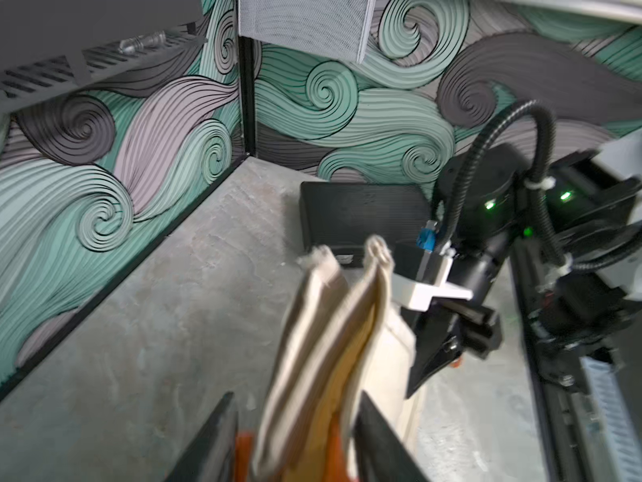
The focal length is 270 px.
Input: How far away does the surface at (382, 409) sit from the point where this was shot?
Options: 5 inches | 1 inch | 3 inches | 2 inches
Output: 5 inches
Input: Is the surface at (160, 362) set back farther from the camera than the surface at (358, 33)?
Options: Yes | No
Output: No
Input: Say the depth of the surface at (300, 22).
Options: 97 inches | 205 inches | 46 inches | 22 inches
Output: 22 inches
Input: Between the surface at (321, 95) and the surface at (300, 22), how far is it?
Options: 6 inches | 3 inches
Output: 6 inches
Input: What distance is the surface at (321, 95) from the camera at?
Options: 105 inches | 14 inches | 27 inches | 54 inches
Output: 27 inches
Input: What's the camera's distance to the surface at (336, 223)?
Options: 14 inches | 22 inches
Output: 22 inches
